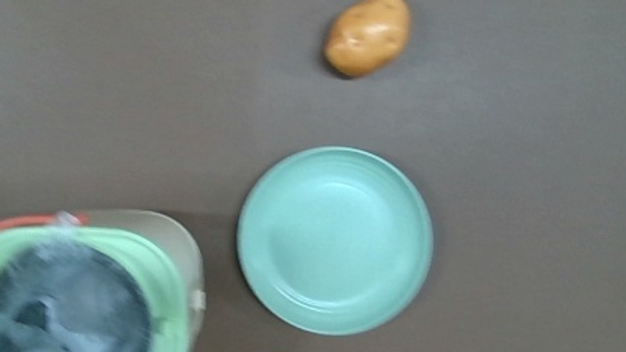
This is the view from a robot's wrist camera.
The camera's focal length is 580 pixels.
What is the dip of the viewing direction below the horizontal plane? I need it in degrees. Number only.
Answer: 85
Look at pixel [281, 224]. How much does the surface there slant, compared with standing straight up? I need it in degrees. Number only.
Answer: 87
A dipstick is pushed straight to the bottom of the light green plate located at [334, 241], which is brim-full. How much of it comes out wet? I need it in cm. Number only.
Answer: 1.7
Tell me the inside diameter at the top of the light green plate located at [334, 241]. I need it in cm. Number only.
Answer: 18.8
